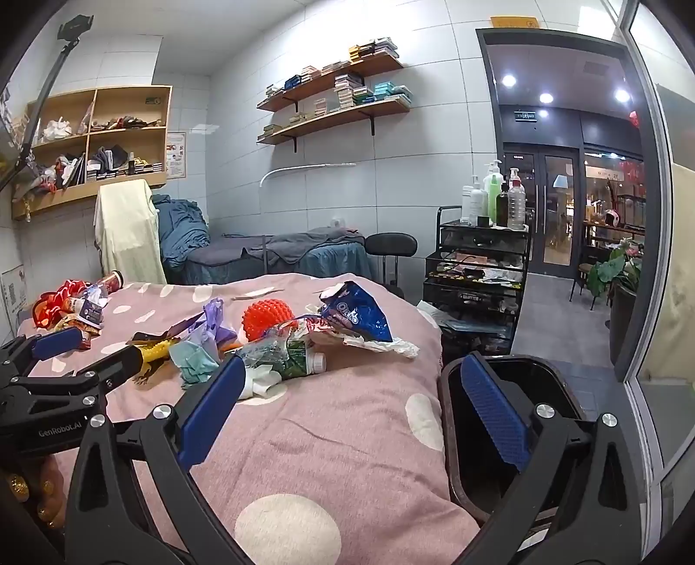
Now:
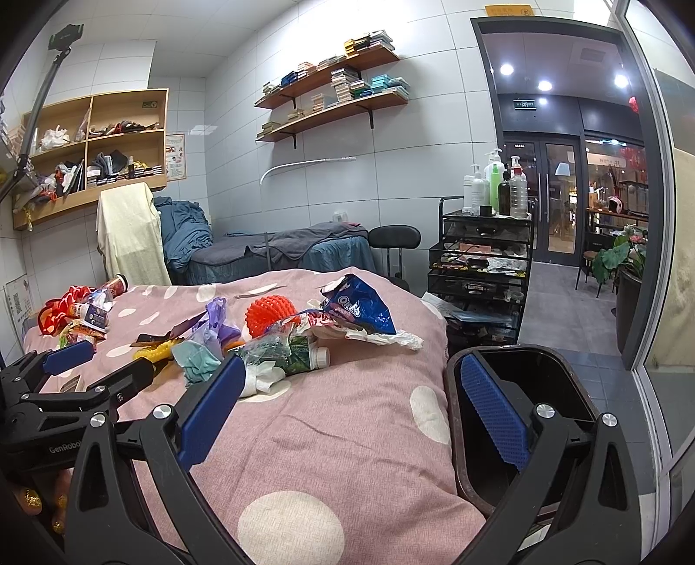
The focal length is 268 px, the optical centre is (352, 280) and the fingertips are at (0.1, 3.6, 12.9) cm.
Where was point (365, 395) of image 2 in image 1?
[362, 401]
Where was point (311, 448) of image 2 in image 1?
[309, 452]
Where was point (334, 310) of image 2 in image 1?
[332, 316]
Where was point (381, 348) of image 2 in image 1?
[377, 355]
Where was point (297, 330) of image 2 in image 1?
[295, 335]
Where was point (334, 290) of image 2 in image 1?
[333, 296]
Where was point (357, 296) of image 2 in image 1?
[355, 303]
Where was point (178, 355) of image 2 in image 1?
[175, 355]
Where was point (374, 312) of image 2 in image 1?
[371, 319]
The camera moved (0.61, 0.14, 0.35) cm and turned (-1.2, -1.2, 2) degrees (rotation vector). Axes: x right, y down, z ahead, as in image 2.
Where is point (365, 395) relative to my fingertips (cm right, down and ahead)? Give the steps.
Match in image 1: (362, 401)
Lens distortion: small
With the camera's turn undone = (362, 401) rotated by (1.2, 1.2, -2) degrees = (372, 394)
Disparity in x = 372 − 365 = 7 px, too small to triangulate
Depth ≈ 24.0 cm
Right of the camera ≈ 1.2 cm
Down from the camera ≈ 10.9 cm
From the fingertips = (right, down, depth) − fingertips = (1.2, 10.9, 24.0) − (0.1, 3.6, 12.9) = (1.1, 7.3, 11.1) cm
Between the fingers? no
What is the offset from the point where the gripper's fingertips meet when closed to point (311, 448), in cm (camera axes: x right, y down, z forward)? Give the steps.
Match in image 1: (309, 452)
Lens distortion: large, but it has little effect on this depth
With the camera's turn undone = (309, 452) rotated by (1.2, 1.2, -2) degrees = (321, 445)
Disparity in x = 321 − 311 = 10 px
Pixels from centre = 321 − 352 = -31 px
Depth = (focal length × move right − pixels from centre × move ahead) ÷ disparity = (268 × 0.61 − (-31) × 0.35) ÷ 10 = (163.48 − (-10.85)) ÷ 10 = 174.33 ÷ 10 = 17.4 cm
Right of the camera ≈ -3.1 cm
Down from the camera ≈ 12.8 cm
From the fingertips = (right, down, depth) − fingertips = (-3.1, 12.8, 17.4) − (0.1, 3.6, 12.9) = (-3.2, 9.2, 4.5) cm
Between the fingers? no
